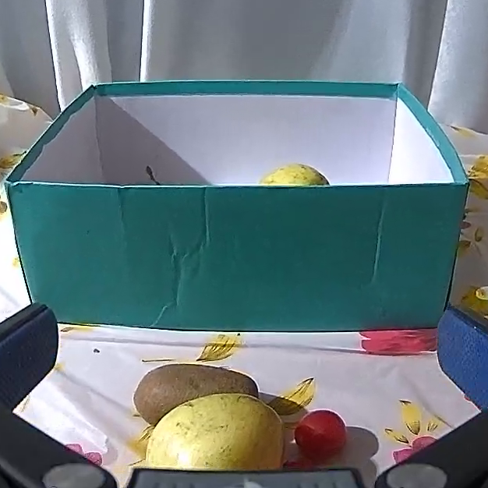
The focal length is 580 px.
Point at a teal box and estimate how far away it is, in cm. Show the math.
Position in the image: (144, 217)
Endpoints: (10, 206), (464, 206)
Size in the image = 464 - 10 = 454 px
Real size ≈ 27.7 cm
Distance = focal length * real size / size in the image = 580 * 27.7 / 454 = 35.4 cm
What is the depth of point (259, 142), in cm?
53.7
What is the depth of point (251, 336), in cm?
37.0
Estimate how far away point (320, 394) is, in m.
0.322
